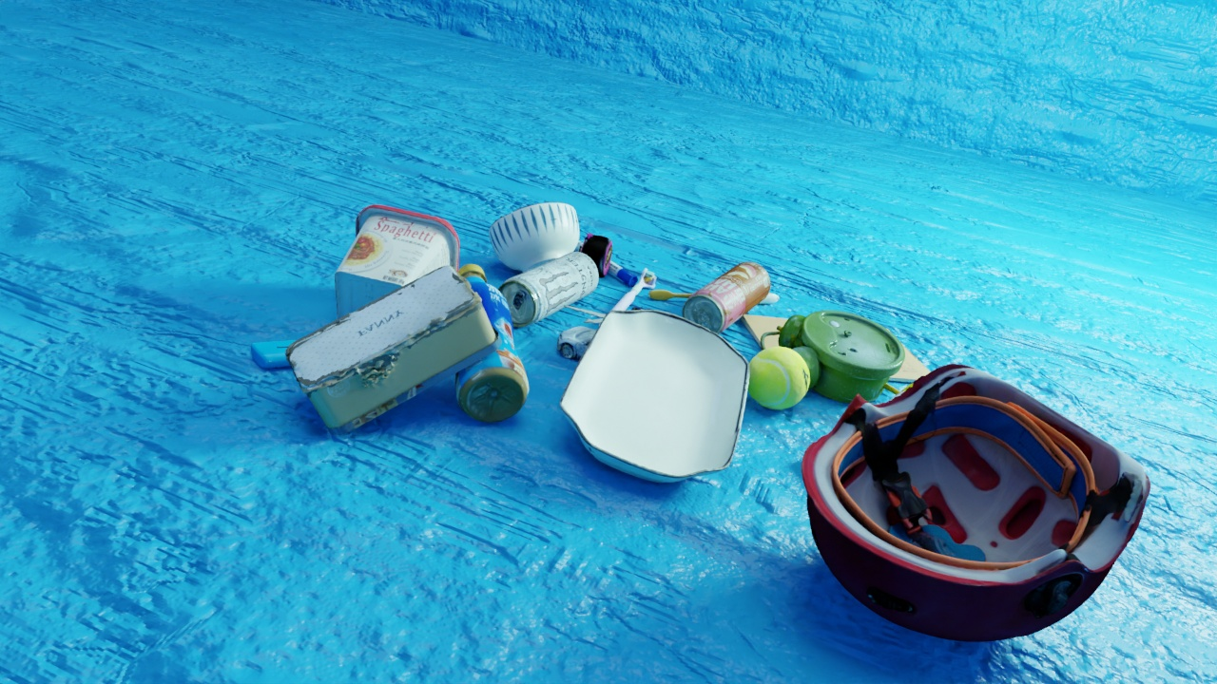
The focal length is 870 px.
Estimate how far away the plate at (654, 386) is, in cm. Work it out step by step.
Edge pixels: (561, 399), (746, 398)
Real size parallel to the image plane ~ 17.7 cm
Apparent size = sqrt((746 - 561)**2 + (399 - 398)**2) = 185 px
Depth = focal length * real size / apparent size = 870 * 17.7 / 185 = 83.2 cm
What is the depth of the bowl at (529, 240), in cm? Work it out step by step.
Edge pixels: (493, 249), (577, 215)
Real size parallel to the image plane ~ 11.6 cm
Apparent size = sqrt((577 - 493)**2 + (249 - 215)**2) = 91 px
Depth = focal length * real size / apparent size = 870 * 11.6 / 91 = 110.9 cm
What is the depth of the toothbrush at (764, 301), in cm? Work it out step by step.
Edge pixels: (648, 295), (779, 298)
Real size parallel to the image plane ~ 17.5 cm
Apparent size = sqrt((779 - 648)**2 + (298 - 295)**2) = 131 px
Depth = focal length * real size / apparent size = 870 * 17.5 / 131 = 116.2 cm
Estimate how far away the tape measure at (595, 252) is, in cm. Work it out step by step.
Edge pixels: (600, 235), (600, 277)
Real size parallel to the image plane ~ 5.6 cm
Apparent size = 277 - 235 = 42 px
Depth = focal length * real size / apparent size = 870 * 5.6 / 42 = 116.0 cm
